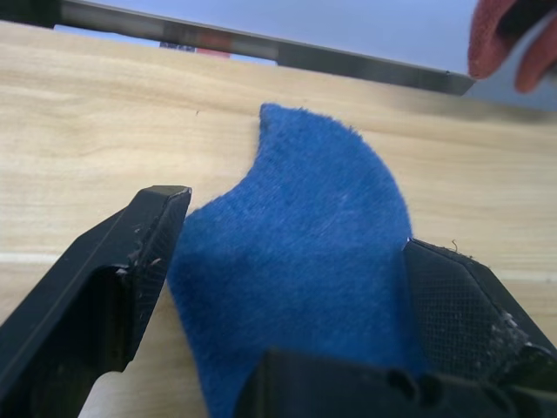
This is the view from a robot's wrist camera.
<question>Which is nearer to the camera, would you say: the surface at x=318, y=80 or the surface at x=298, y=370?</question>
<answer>It looks like the surface at x=298, y=370 is nearer.</answer>
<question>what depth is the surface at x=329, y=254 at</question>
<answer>Close to 10.5 cm.</answer>
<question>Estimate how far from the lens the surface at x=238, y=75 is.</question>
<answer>It's about 16.0 cm away.</answer>
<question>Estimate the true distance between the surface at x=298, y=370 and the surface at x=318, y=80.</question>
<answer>Straight line: 14.7 cm.</answer>
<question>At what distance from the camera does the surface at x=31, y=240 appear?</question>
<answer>That's 11.0 cm.</answer>
